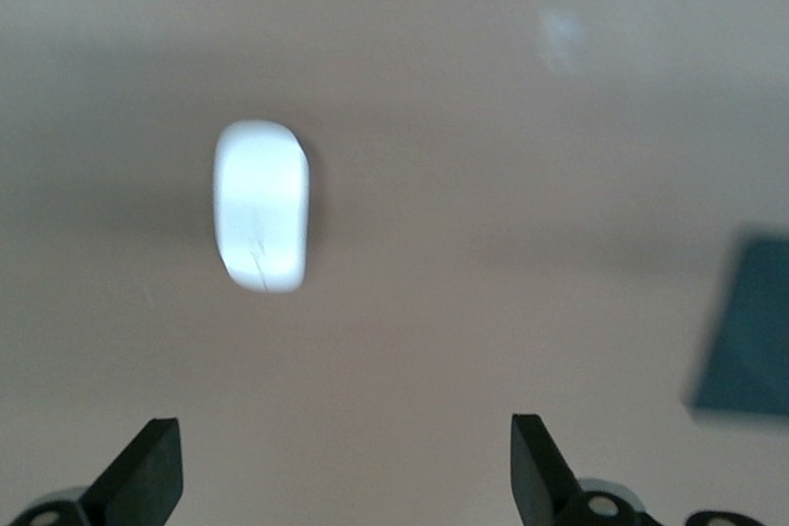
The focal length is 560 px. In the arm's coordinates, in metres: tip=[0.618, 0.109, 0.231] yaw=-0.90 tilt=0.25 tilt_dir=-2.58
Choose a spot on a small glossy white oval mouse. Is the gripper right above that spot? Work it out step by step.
Small glossy white oval mouse: pixel (261, 166)
Where the gripper would land: (377, 190)
Error right in the picture ≈ -0.078 m
Error up in the picture ≈ 0.020 m
Picture right, in the arm's axes = (cos(yaw), sin(yaw)) = (cos(-0.90), sin(-0.90)) = (0.622, -0.783)
Picture up, in the arm's axes = (-sin(yaw), cos(yaw)) = (0.783, 0.622)
Move = error right × picture right + error up × picture up = -0.078 × (0.622, -0.783) + 0.020 × (0.783, 0.622) = (-0.033, 0.074) m
New position = tip + move = (0.618, 0.109) + (-0.033, 0.074) = (0.585, 0.183) m
Distance to move = √((-0.033)² + 0.074²) = 0.081 m
Lined up (within 0.02 m)? 0.081 ≥ 0.02, so no
